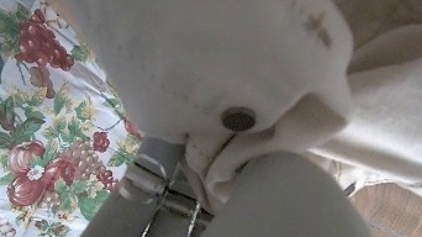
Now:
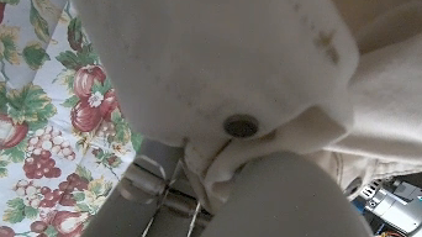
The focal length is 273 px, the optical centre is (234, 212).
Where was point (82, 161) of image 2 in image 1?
[23, 235]
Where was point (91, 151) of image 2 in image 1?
[34, 224]
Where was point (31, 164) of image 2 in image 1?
out of view
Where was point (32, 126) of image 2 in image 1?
out of view
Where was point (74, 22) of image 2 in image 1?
[5, 104]
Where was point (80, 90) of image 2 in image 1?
[17, 167]
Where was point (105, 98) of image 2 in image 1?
[46, 169]
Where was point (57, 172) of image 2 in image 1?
out of view
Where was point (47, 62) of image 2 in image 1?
out of view
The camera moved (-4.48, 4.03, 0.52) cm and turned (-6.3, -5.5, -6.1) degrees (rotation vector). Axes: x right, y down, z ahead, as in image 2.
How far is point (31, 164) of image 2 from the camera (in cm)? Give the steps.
Match in image 1: out of view, so can't triangulate
Depth ≈ 52.7 cm
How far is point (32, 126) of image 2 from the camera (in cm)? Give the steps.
Match in image 1: out of view, so can't triangulate
Depth ≈ 48.1 cm
